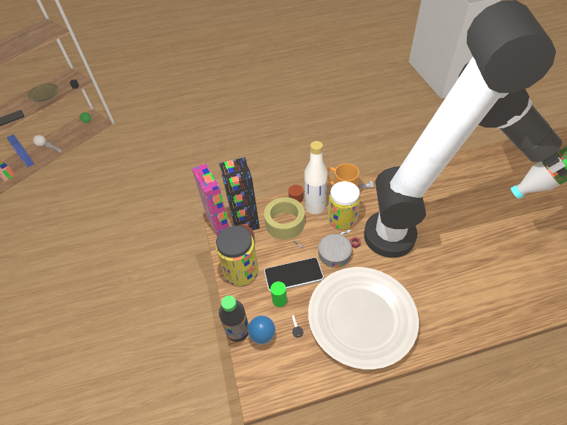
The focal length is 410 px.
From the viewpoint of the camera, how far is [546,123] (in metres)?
0.826

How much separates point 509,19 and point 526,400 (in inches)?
56.23

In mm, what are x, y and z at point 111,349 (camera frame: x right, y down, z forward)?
(-712, 569, 1710)

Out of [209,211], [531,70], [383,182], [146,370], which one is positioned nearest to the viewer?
[531,70]

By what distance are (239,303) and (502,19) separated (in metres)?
0.699

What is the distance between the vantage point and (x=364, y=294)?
993mm

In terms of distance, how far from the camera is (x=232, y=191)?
0.997 m

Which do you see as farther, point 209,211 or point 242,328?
point 209,211

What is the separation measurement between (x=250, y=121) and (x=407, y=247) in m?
1.778

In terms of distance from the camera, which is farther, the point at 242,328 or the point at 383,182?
the point at 383,182

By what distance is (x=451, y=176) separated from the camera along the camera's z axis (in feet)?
4.018

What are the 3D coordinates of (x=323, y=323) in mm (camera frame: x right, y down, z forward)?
(91, 255, 945)

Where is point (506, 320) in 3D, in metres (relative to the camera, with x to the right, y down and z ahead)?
(0.509, 0.245, 0.941)

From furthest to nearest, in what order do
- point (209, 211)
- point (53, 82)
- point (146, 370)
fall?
point (53, 82) > point (146, 370) > point (209, 211)

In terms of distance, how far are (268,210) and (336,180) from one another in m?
0.203

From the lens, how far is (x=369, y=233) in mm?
1068

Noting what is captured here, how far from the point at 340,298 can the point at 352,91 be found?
2.053m

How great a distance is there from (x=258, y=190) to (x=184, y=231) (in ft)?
1.481

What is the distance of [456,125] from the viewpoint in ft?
2.490

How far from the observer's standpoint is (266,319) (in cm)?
91.0

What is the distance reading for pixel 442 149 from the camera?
80.3cm

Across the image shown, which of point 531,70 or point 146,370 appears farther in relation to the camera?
point 146,370

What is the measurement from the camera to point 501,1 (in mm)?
670
